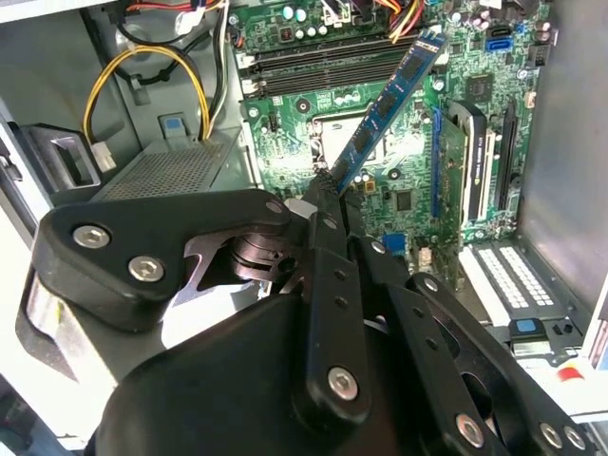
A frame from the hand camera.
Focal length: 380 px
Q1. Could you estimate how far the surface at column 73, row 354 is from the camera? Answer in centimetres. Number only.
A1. 7.1

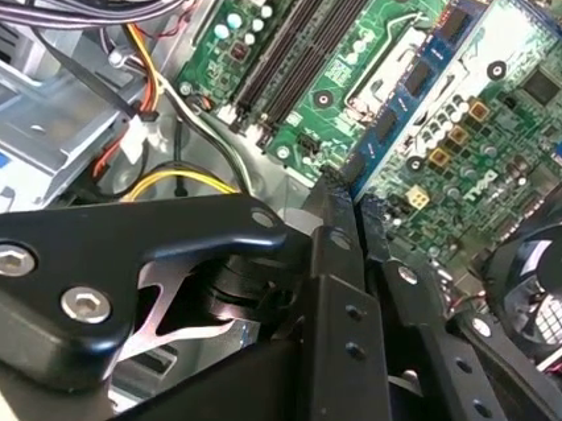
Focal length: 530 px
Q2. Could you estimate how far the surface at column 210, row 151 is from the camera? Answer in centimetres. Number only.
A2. 35.5

